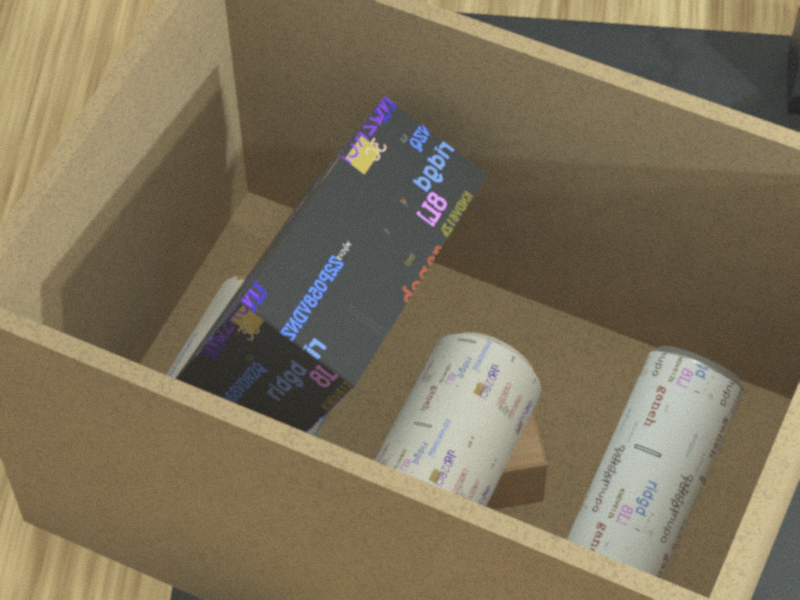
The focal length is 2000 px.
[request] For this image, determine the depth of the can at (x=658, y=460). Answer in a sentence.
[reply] From the lens, the can at (x=658, y=460) is about 101cm away.
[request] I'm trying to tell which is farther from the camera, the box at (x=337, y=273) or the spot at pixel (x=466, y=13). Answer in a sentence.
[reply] Of the box at (x=337, y=273) and the spot at pixel (x=466, y=13), the more distant from the viewpoint is the spot at pixel (x=466, y=13).
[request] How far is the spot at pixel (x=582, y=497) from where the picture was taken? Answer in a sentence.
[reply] From the viewpoint of this photo, the spot at pixel (x=582, y=497) is 111cm away.
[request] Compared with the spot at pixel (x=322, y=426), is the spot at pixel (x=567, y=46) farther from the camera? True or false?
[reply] True
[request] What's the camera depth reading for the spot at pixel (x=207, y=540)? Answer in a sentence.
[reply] From the look of it, the spot at pixel (x=207, y=540) is 101cm from the camera.
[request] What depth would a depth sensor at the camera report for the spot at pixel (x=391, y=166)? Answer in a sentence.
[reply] The depth of the spot at pixel (x=391, y=166) is 102cm.
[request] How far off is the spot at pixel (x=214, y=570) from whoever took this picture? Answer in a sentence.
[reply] The distance between the lens and the spot at pixel (x=214, y=570) is 104cm.
